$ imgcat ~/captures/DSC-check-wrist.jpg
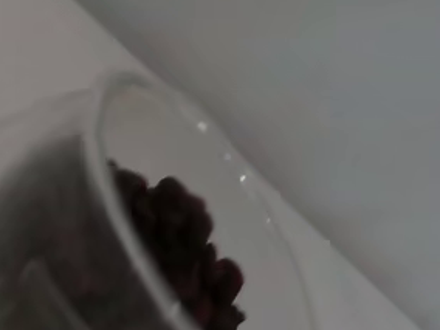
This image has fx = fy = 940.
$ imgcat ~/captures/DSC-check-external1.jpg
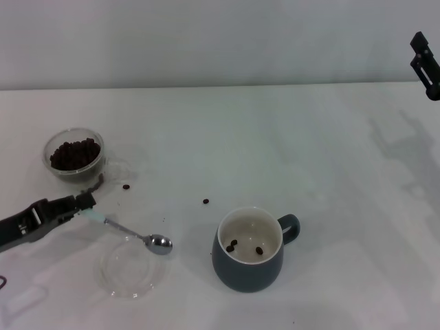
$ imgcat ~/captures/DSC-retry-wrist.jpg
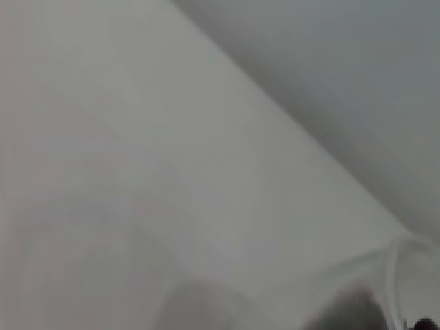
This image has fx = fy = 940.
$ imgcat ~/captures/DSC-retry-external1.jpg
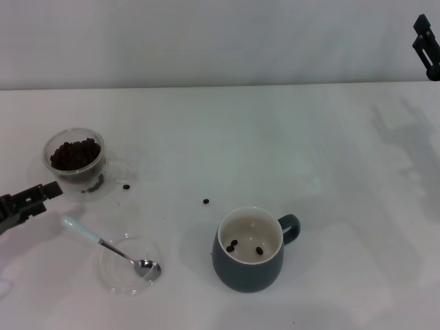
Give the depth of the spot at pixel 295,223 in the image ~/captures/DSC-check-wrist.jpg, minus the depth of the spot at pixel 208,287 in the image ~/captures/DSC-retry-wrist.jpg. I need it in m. 0.218
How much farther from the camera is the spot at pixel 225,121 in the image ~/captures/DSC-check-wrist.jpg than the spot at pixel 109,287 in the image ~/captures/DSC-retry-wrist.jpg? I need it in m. 0.233
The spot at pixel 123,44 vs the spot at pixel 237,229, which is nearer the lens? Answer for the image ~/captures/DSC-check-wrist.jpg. spot at pixel 237,229
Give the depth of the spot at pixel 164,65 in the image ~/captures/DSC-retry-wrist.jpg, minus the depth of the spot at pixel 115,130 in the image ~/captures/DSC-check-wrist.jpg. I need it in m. 0.138
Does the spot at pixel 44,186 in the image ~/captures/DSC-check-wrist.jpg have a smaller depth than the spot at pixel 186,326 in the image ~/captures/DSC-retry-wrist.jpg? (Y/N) Y.
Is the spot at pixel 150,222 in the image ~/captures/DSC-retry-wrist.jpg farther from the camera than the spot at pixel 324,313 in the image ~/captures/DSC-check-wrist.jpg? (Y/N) N.
